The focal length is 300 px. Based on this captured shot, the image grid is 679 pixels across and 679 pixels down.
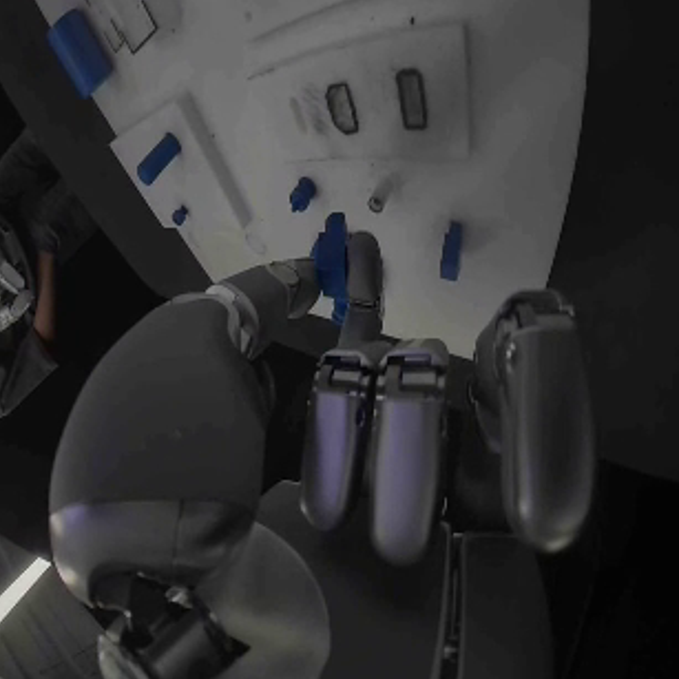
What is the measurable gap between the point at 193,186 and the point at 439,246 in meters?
0.201

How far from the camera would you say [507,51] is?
9.1cm

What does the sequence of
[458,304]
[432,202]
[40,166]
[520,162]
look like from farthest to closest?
[40,166] > [458,304] > [432,202] > [520,162]

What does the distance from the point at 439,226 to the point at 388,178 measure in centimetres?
3.9

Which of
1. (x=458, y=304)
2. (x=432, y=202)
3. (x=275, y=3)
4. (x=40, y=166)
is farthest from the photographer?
(x=40, y=166)

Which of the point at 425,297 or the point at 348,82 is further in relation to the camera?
the point at 425,297

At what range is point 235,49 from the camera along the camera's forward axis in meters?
0.133

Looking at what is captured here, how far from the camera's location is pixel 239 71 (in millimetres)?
144

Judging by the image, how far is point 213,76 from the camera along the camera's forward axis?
0.493 feet

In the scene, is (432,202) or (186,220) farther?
(186,220)

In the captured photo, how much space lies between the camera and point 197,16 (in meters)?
0.120

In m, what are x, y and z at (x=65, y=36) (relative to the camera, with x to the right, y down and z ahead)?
(-0.201, -0.185, 0.115)

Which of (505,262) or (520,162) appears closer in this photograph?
(520,162)

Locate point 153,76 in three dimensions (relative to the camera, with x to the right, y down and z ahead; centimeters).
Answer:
(-13.5, -16.0, 16.1)

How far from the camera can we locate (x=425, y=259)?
0.199 metres

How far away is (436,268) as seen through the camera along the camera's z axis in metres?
0.200

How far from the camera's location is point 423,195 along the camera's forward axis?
16.3 centimetres

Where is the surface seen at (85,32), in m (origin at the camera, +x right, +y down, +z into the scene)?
(-0.191, -0.193, 0.126)

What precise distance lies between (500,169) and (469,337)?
0.406 feet

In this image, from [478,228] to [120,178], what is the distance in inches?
16.21

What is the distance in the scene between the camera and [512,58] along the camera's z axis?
0.303 ft

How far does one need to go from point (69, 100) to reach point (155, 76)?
0.207 meters

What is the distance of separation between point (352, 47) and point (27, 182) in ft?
3.106
